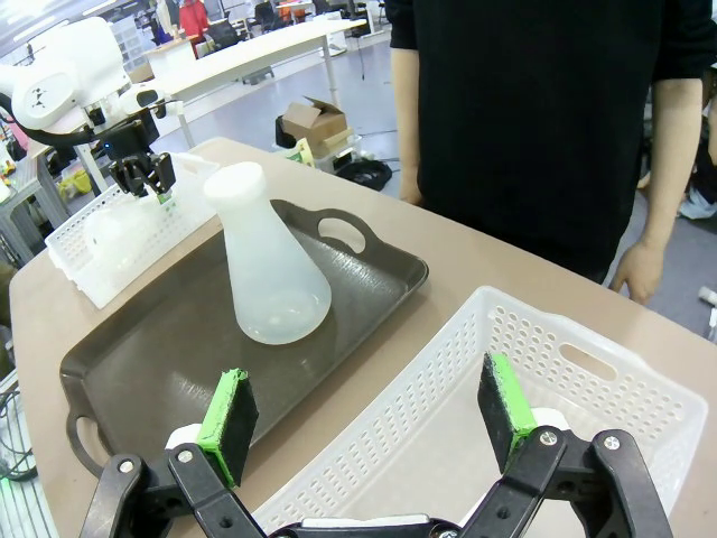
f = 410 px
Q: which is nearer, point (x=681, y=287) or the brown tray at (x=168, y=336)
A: brown tray at (x=168, y=336)
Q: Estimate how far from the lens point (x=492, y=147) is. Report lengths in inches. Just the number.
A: 18.6
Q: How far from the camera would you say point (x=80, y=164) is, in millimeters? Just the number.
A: 3367
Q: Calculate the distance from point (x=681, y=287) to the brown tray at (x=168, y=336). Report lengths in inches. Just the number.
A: 73.6
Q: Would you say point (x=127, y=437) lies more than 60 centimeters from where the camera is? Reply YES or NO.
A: NO
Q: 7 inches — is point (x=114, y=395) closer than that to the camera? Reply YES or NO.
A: NO
